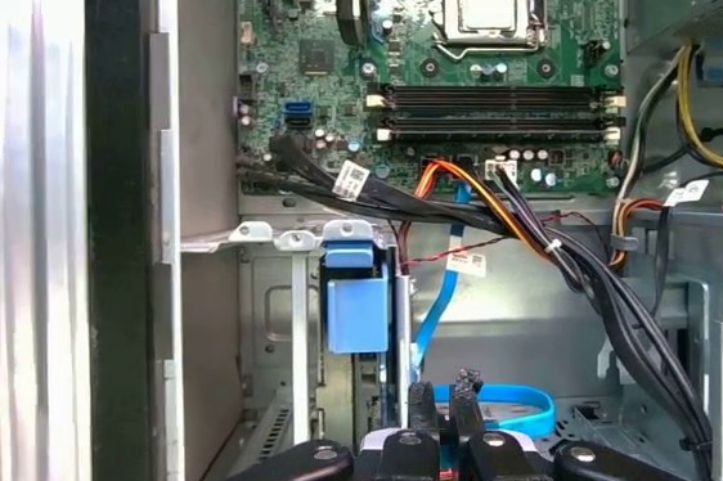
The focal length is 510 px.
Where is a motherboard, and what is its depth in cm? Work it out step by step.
Position in the image: (421, 26)
Opposite edges: (239, 42), (619, 42)
Span in pixels = 619 − 239 = 380 px
Physical span ≈ 24.0 cm
Depth = focal length × physical span / span in pixels = 510 × 24.0 / 380 = 32.2 cm
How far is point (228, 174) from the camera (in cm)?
29.8
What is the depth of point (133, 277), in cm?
16.1
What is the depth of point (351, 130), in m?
0.318
